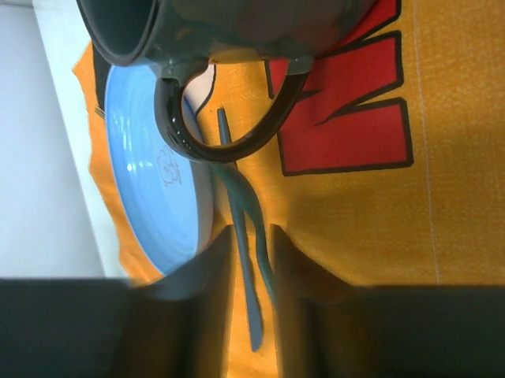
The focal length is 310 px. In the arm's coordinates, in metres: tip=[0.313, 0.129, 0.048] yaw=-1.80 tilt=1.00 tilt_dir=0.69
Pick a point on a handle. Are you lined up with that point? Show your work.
Handle: pixel (174, 131)
Where the gripper would land if it went straight down: (293, 213)
Gap right in the image ≈ 0.016 m, ignoring height (the point only appears left of the landing spot because of the viewpoint)
Gap up in the image ≈ 0.053 m
Image right, in the arm's axes = (cos(yaw), sin(yaw)) = (cos(-1.80), sin(-1.80)) = (-0.227, -0.974)
Image up, in the arm's axes = (-sin(yaw), cos(yaw)) = (0.974, -0.227)
Move = gap right × image right + gap up × image up = 0.016 × (-0.227, -0.974) + 0.053 × (0.974, -0.227) = (0.048, -0.028) m
Target = tip + move = (0.313, 0.129) + (0.048, -0.028) = (0.361, 0.101) m
Length of the move = √(0.048² + (-0.028)²) = 0.056 m
Lined up (within 0.02 m)? 0.056 ≥ 0.02, so no
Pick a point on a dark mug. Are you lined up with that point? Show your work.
Dark mug: pixel (172, 35)
Where the gripper would land if it went straight down: (293, 213)
Gap right in the image ≈ 0.025 m, ignoring height (the point only appears left of the landing spot because of the viewpoint)
Gap up in the image ≈ 0.080 m
Image right, in the arm's axes = (cos(yaw), sin(yaw)) = (cos(-1.80), sin(-1.80)) = (-0.227, -0.974)
Image up, in the arm's axes = (-sin(yaw), cos(yaw)) = (0.974, -0.227)
Move = gap right × image right + gap up × image up = 0.025 × (-0.227, -0.974) + 0.080 × (0.974, -0.227) = (0.072, -0.043) m
Target = tip + move = (0.313, 0.129) + (0.072, -0.043) = (0.385, 0.086) m
Length of the move = √(0.072² + (-0.043)²) = 0.084 m
Lined up (within 0.02 m)? 0.084 ≥ 0.02, so no
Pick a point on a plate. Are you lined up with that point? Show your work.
Plate: pixel (166, 188)
Where the gripper would land if it went straight down: (293, 213)
Gap right in the image ≈ -0.169 m
Gap up in the image ≈ -0.030 m, ignoring height (the point only appears above the landing spot because of the viewpoint)
Image right, in the arm's axes = (cos(yaw), sin(yaw)) = (cos(-1.80), sin(-1.80)) = (-0.227, -0.974)
Image up, in the arm's axes = (-sin(yaw), cos(yaw)) = (0.974, -0.227)
Move = gap right × image right + gap up × image up = -0.169 × (-0.227, -0.974) + (-0.030) × (0.974, -0.227) = (0.009, 0.171) m
Target = tip + move = (0.313, 0.129) + (0.009, 0.171) = (0.322, 0.300) m
Length of the move = √(0.009² + 0.171²) = 0.171 m
Lined up (within 0.02 m)? 0.171 ≥ 0.02, so no
